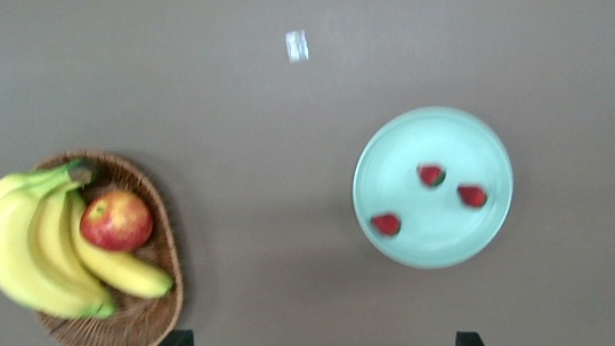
Can I get the width of the red apple at <116, 222> (centimetres)? -> 7.8 cm wide.
How far does the brown wicker basket at <158, 203> lie from the point of view of this shot (centimetres)? -> It's roughly 54.9 cm from the lens.
If you stretched a string from the red apple at <116, 222> straight to the berries at <387, 226>, how long would it be (centimetres)? -> It comes to 32.2 cm.
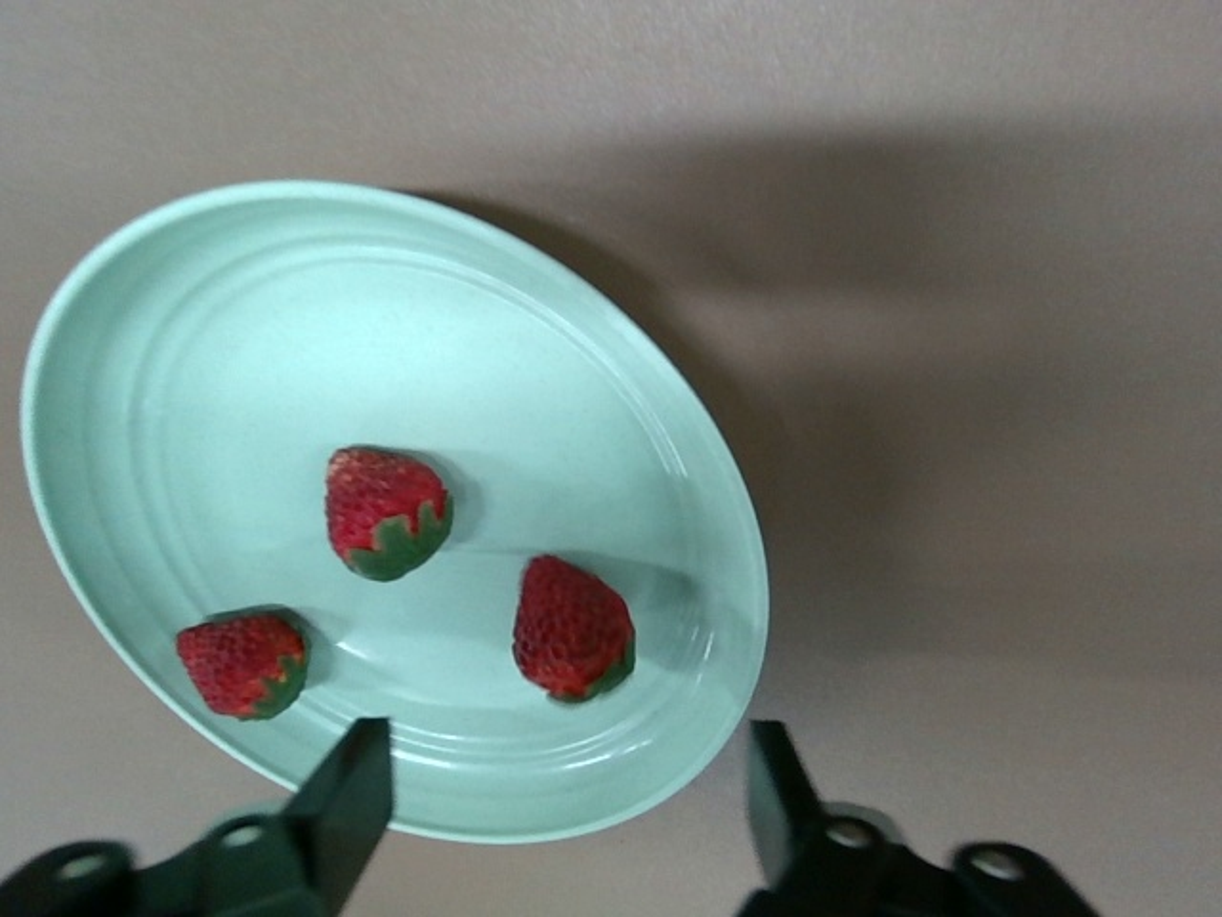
Can I get the width of the pale mint-green plate at <287, 308> (centimetres)? -> 18.8 cm wide.
How far does the pale mint-green plate at <287, 308> lie from the point of view of this shot (centimetres)? -> It's roughly 18.2 cm from the lens.
